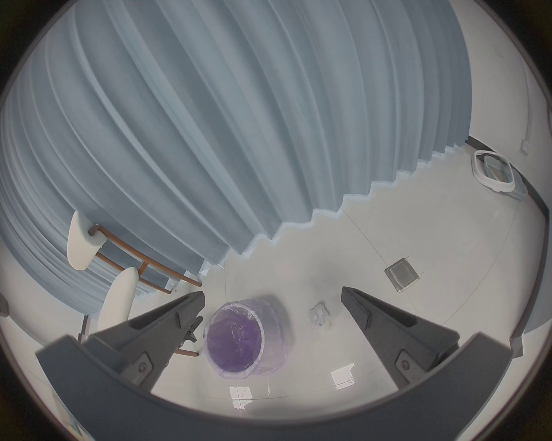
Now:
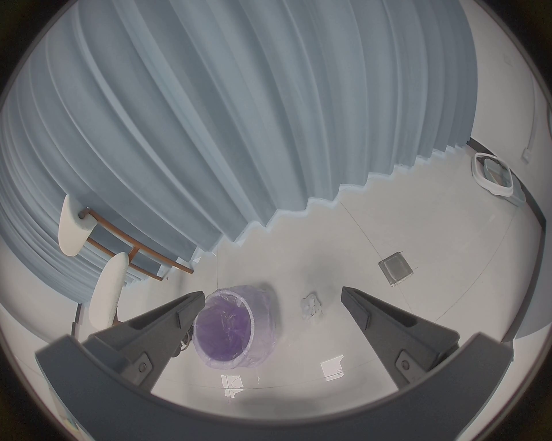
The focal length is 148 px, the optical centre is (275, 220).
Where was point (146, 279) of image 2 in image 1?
[154, 292]
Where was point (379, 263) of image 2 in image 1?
[385, 270]
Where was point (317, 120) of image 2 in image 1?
[317, 134]
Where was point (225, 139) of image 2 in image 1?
[230, 156]
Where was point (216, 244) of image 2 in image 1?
[223, 257]
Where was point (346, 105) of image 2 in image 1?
[345, 117]
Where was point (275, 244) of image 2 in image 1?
[282, 256]
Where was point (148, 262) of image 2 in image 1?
[156, 276]
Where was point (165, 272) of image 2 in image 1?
[173, 285]
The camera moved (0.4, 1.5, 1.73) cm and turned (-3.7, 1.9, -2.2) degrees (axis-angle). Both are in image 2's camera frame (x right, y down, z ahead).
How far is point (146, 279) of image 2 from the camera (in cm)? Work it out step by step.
In image 1: (154, 292)
Lens distortion: too large to triangulate
Depth ≈ 96.8 cm
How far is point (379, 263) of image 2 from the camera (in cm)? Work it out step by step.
In image 1: (385, 270)
Lens distortion: too large to triangulate
Depth ≈ 53.2 cm
